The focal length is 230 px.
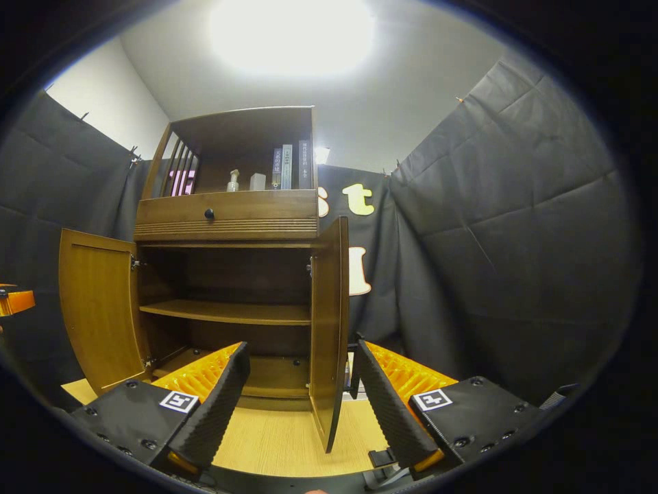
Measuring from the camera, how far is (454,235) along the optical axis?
0.820 metres

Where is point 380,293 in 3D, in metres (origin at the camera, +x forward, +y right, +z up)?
(1.229, 0.305, -0.305)

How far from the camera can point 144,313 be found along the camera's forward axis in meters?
0.490

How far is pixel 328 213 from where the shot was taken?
1.352 meters

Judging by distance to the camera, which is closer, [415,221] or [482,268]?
[482,268]

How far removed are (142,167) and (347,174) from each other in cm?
144.6

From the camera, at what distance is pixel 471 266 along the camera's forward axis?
715mm

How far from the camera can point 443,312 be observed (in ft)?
2.877

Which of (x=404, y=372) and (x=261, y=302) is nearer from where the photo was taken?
(x=404, y=372)

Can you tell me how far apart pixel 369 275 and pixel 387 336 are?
0.426 meters

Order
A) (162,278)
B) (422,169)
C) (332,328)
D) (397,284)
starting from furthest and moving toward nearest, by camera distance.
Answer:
(397,284)
(422,169)
(162,278)
(332,328)

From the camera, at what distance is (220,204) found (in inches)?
20.62

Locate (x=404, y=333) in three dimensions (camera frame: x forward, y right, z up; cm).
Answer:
(105.0, 41.8, -51.3)

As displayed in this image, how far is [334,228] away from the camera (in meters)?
0.295

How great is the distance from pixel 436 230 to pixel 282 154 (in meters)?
0.765

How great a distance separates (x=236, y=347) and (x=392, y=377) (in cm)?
10.5

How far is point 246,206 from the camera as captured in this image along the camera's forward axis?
0.534 metres

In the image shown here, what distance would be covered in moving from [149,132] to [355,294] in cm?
231.4

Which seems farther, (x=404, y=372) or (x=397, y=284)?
(x=397, y=284)

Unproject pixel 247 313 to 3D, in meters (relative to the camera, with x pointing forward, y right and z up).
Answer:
(0.573, -0.232, -0.219)

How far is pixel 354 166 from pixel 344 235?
58.80 inches

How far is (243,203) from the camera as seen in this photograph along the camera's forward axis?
53.4 cm

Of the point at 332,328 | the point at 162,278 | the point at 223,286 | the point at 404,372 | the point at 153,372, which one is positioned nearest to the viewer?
the point at 404,372
